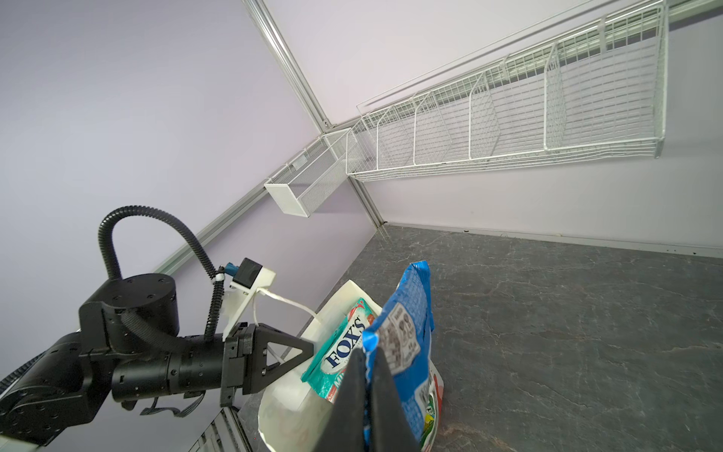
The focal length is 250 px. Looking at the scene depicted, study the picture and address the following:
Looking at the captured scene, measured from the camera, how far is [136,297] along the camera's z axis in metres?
0.250

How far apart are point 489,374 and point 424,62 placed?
587 millimetres

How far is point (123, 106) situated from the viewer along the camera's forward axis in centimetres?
54.7

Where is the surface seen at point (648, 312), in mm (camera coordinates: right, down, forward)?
(459, 145, 411)

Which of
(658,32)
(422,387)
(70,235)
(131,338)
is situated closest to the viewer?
(422,387)

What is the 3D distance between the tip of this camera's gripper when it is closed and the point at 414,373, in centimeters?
2.3

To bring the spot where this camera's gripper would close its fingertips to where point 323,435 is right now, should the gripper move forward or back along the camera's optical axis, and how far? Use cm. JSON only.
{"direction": "back", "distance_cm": 3.6}

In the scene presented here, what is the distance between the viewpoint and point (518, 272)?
0.574 metres

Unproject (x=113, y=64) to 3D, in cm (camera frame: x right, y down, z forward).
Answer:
(-53.4, -30.3, 53.6)

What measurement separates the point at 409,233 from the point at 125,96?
0.806m

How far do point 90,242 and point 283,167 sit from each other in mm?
441

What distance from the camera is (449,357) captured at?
0.512 meters

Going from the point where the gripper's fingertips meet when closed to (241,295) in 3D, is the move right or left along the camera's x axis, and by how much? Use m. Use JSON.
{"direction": "left", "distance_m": 0.155}

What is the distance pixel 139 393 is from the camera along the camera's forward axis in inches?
10.14

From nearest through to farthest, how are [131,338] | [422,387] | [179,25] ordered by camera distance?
1. [422,387]
2. [131,338]
3. [179,25]

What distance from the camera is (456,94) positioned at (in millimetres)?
524

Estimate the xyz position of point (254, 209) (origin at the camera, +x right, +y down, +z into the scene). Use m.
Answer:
(-0.322, -0.021, 0.736)

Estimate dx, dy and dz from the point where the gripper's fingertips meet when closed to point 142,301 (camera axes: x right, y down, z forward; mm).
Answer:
(-217, 26, 152)

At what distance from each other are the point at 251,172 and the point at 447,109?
21.25 inches

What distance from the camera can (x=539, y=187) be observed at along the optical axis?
57.0 cm

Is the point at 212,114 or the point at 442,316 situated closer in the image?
the point at 442,316

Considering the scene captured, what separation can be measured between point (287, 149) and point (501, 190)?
61.2 centimetres

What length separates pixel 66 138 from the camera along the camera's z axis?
0.497 m

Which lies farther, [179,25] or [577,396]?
[179,25]

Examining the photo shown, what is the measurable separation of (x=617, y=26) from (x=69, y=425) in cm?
75.9

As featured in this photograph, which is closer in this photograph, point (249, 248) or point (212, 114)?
point (212, 114)

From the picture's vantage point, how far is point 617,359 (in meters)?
0.388
